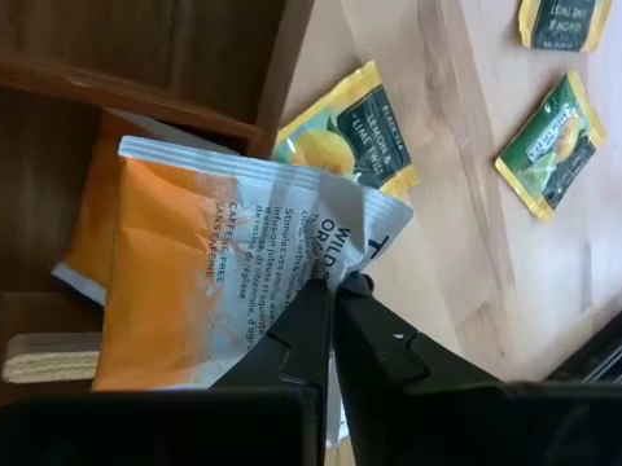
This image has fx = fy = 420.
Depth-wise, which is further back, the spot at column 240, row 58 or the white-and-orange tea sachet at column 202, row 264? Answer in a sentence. Comparing the white-and-orange tea sachet at column 202, row 264 and the spot at column 240, row 58, the more distant object is the spot at column 240, row 58.
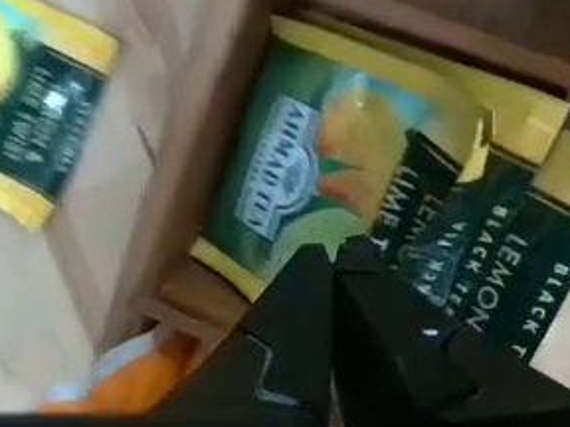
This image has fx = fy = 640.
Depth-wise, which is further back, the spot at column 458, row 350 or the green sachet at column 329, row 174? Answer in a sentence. Comparing the green sachet at column 329, row 174 and the spot at column 458, row 350, the more distant object is the green sachet at column 329, row 174.
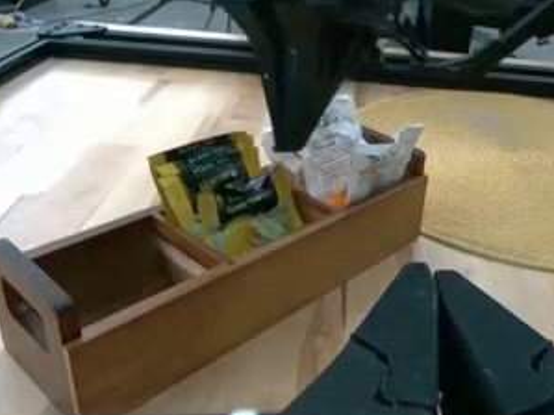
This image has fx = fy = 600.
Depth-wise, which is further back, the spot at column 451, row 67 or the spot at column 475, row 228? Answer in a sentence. Comparing the spot at column 475, row 228 and the spot at column 451, row 67, the more distant object is the spot at column 451, row 67.
